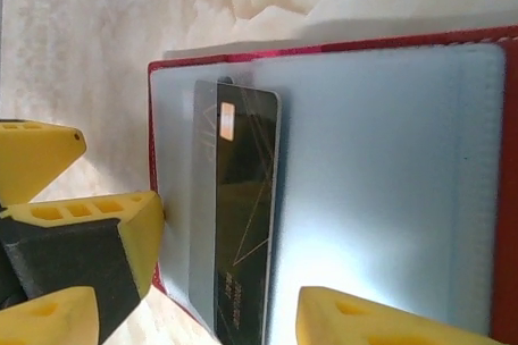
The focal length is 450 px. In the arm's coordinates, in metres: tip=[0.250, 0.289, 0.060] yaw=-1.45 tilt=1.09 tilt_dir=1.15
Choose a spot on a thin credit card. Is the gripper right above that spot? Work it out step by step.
Thin credit card: at (248, 112)
Where the gripper would land: (333, 277)
Gap right in the image: about -0.030 m
Gap up in the image: about 0.045 m
Image right, in the arm's axes = (cos(yaw), sin(yaw)) = (cos(-1.45), sin(-1.45)) = (0.121, -0.993)
Image up, in the arm's axes = (-sin(yaw), cos(yaw)) = (0.993, 0.121)
Move = gap right * image right + gap up * image up = -0.030 * (0.121, -0.993) + 0.045 * (0.993, 0.121) = (0.041, 0.035) m
Target = tip + move = (0.250, 0.289) + (0.041, 0.035) = (0.291, 0.324) m
Length of the move = sqrt(0.041^2 + 0.035^2) = 0.054 m
Lined up (within 0.02 m)? 0.054 >= 0.02, so no
